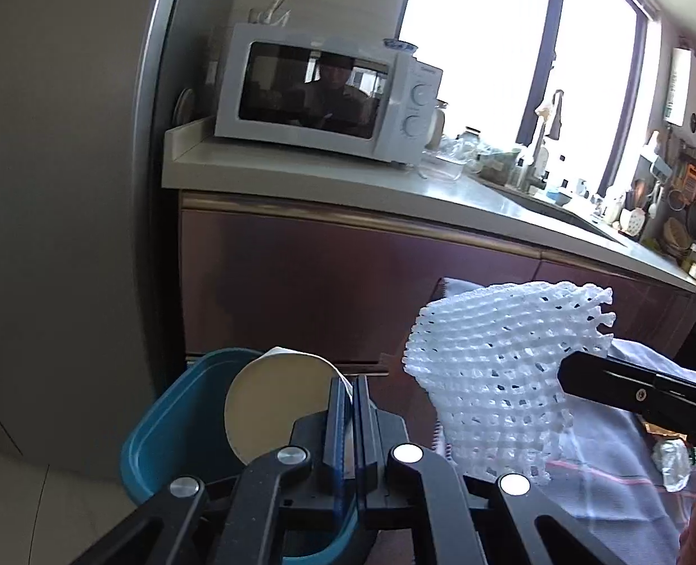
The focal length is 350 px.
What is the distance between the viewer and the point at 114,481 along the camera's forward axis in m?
0.631

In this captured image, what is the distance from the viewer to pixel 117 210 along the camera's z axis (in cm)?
36.1

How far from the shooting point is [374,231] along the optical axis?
0.559 m

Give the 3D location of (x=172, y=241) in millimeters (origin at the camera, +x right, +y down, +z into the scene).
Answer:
(-288, -70, 516)

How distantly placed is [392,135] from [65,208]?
23.34 inches

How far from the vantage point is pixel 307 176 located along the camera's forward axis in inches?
19.40

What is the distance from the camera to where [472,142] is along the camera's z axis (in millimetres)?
1080

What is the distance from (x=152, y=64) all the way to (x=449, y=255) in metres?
0.573

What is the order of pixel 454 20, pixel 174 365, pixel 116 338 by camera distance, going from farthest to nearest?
pixel 454 20 > pixel 174 365 > pixel 116 338

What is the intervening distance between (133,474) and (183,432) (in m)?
0.104

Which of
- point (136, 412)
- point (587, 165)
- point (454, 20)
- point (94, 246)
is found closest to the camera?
point (94, 246)

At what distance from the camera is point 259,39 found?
0.526 meters

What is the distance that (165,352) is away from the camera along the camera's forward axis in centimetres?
60.0

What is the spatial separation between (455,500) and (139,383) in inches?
23.58

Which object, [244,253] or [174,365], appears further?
[174,365]

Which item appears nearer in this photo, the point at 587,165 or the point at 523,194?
the point at 523,194

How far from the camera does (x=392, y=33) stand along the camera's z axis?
866mm

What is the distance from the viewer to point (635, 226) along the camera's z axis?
1.347 meters

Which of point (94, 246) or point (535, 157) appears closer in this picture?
point (94, 246)

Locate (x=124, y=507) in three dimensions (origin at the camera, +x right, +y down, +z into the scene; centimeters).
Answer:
(-58.0, 57.4, 60.9)

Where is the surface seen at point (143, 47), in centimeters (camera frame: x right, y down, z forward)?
(-23.7, -28.0, 28.1)

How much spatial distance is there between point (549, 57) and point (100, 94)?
1.583 meters

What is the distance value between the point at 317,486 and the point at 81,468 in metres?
0.946
